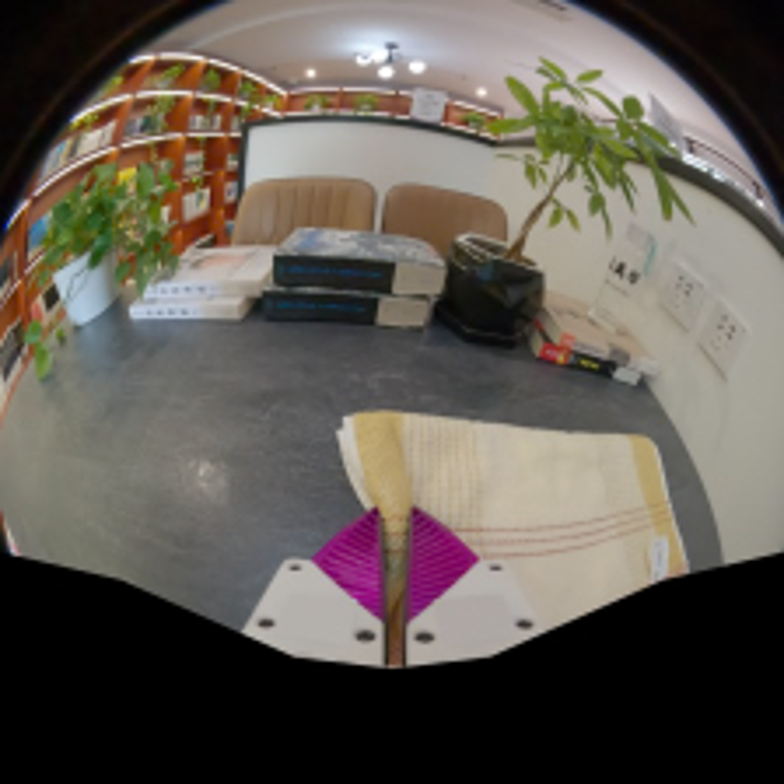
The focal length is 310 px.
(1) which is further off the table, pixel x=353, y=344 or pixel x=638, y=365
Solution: Pixel x=638, y=365.
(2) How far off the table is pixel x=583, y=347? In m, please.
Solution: 0.038 m.
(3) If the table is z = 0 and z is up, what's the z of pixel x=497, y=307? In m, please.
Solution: 0.055 m.
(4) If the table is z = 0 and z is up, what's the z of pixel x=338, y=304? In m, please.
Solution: 0.024 m.
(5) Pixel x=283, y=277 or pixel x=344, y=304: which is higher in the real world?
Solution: Pixel x=283, y=277.
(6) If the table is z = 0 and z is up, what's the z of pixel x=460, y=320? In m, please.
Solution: 0.022 m.
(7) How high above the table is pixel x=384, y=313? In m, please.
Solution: 0.017 m.
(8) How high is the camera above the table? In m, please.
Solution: 0.197 m.
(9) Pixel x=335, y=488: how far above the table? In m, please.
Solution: 0.000 m.
